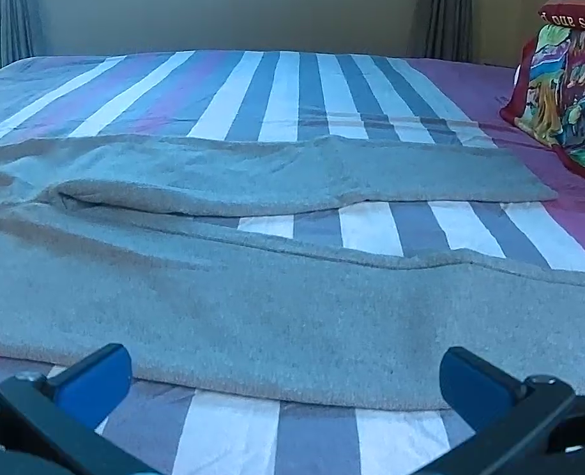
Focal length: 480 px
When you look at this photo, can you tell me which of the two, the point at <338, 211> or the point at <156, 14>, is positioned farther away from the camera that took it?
The point at <156, 14>
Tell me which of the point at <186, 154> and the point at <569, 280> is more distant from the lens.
The point at <186, 154>
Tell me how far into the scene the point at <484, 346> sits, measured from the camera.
31.7 cm
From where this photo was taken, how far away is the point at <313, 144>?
61.3 cm
